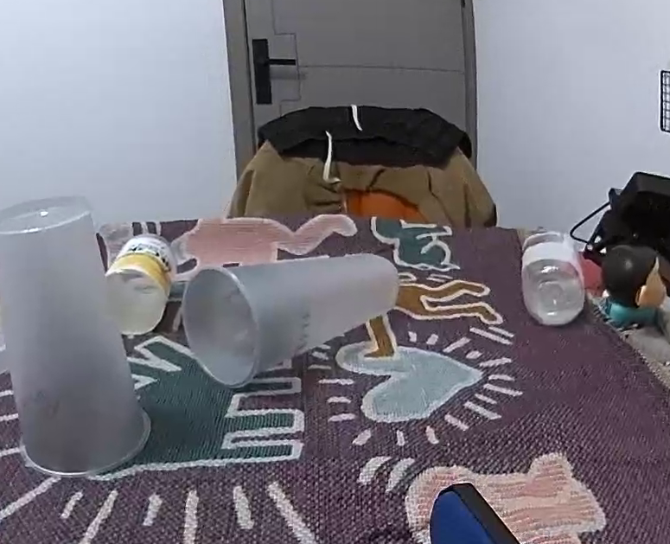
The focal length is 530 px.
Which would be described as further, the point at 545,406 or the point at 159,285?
the point at 159,285

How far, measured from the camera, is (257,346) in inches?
13.35

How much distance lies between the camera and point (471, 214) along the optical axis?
3.815 feet

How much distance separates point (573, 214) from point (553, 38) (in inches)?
18.35

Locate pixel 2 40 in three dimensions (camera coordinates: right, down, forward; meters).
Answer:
(-1.180, -0.932, 1.594)

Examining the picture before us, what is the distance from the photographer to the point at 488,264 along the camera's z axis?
2.042 feet

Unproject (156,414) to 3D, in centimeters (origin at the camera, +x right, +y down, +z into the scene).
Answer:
(-11.6, 9.4, 33.0)

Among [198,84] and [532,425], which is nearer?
[532,425]

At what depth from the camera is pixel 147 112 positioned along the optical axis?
1776 millimetres

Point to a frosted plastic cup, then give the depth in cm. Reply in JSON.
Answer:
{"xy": [68, 347], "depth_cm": 25.3}

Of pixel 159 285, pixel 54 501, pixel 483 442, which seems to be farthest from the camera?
pixel 159 285

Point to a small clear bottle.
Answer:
(552, 285)

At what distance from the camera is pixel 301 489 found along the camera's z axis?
0.878ft

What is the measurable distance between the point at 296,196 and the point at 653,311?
35.09 inches

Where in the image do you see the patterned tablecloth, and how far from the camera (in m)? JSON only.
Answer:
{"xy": [283, 477], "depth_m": 0.274}

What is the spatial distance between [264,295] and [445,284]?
27.8cm

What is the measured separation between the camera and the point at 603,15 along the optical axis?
39.22 inches

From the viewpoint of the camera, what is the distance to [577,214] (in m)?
1.261

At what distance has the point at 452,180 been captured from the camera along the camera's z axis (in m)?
1.158

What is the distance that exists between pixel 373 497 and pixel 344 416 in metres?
0.081
